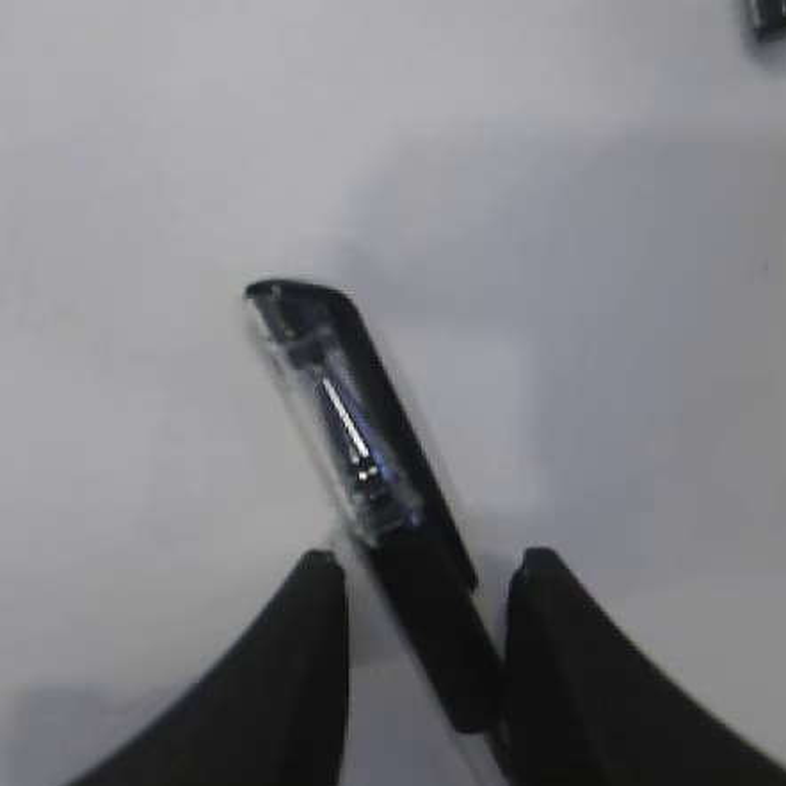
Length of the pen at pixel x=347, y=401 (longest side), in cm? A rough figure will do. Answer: 7 cm.
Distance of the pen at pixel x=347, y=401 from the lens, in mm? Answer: 119 mm.
